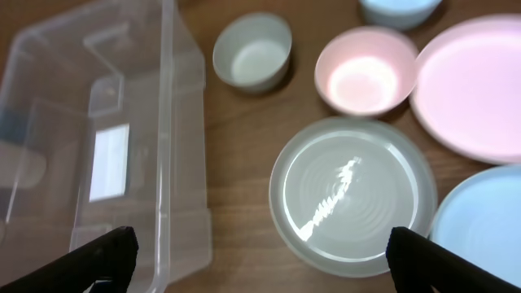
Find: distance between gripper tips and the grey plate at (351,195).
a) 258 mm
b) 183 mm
a
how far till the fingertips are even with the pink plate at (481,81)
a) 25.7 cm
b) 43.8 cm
a
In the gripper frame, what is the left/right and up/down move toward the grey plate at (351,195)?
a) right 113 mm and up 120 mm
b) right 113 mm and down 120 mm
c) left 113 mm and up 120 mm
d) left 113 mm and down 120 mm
b
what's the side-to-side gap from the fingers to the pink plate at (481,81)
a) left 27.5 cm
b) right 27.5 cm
b
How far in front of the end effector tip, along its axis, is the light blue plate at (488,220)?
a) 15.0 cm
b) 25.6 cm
a
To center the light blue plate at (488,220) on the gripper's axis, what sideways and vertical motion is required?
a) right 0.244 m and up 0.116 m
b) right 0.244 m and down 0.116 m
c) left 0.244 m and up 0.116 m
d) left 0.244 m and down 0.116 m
b
